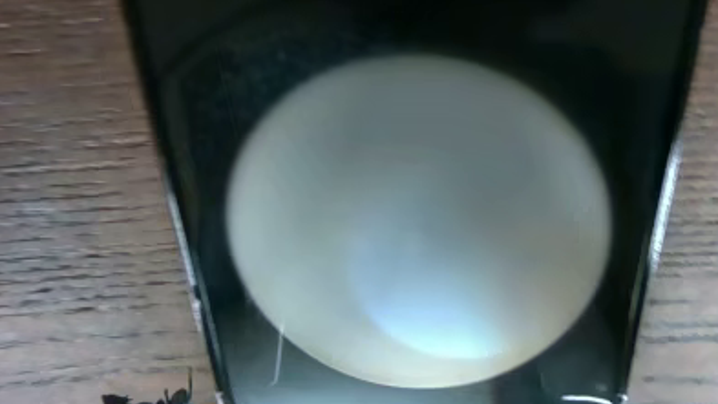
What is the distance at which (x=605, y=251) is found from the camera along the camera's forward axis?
9.2 centimetres

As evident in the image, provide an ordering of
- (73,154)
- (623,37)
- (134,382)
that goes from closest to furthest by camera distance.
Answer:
(623,37), (73,154), (134,382)

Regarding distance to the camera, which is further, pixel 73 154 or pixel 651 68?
pixel 73 154

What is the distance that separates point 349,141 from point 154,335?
5.5 cm

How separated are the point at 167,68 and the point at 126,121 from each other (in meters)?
0.013

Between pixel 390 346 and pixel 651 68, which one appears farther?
pixel 390 346

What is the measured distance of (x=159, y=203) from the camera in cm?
10.2

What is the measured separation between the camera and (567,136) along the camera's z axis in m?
0.085

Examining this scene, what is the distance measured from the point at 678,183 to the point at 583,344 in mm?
32

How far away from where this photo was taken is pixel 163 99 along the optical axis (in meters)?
0.091

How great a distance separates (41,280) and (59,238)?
0.034 ft

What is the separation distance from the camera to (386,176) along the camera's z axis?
9.0 cm

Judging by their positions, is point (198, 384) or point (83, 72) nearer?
point (83, 72)

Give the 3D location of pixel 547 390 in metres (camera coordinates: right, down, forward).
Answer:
(0.034, 0.035, 0.103)

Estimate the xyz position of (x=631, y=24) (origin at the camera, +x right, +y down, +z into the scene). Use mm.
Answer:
(37, -24, 76)

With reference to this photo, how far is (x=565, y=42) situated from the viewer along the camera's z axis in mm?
79

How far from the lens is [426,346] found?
0.099 m

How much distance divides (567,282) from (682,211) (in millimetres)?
22

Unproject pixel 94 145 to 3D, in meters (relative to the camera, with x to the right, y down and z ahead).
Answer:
(-0.040, -0.008, 0.099)

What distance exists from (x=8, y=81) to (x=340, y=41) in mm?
50

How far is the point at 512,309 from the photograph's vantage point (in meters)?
0.096

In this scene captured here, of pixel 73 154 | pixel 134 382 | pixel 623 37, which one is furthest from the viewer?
pixel 134 382

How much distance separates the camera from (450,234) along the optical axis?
92mm
